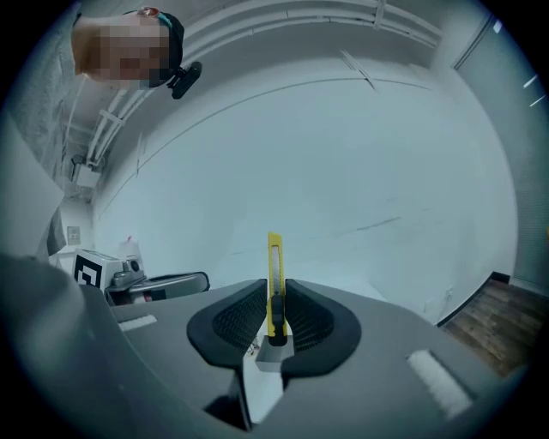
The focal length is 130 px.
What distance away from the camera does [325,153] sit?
659 mm

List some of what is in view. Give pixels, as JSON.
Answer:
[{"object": "slim yellow utility knife", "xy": [274, 267]}]

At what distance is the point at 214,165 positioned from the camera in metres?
0.812

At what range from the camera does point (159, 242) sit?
36.53 inches

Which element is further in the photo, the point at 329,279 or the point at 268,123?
the point at 268,123

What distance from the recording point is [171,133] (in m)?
0.959

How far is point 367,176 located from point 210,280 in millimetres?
1182

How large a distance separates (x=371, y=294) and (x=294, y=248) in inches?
18.02

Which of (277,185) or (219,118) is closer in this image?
(277,185)

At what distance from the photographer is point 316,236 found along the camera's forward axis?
65.4 cm

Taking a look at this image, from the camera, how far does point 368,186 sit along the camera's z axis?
601mm

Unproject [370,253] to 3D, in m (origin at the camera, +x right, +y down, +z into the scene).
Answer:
(0.506, 0.194, 0.585)

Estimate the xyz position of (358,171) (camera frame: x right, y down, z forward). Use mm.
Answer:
(455, -254, 616)

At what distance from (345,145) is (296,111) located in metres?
0.391

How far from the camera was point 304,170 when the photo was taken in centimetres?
68.2

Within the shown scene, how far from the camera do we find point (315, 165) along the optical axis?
26.36 inches

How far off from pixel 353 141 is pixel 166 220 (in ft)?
4.889
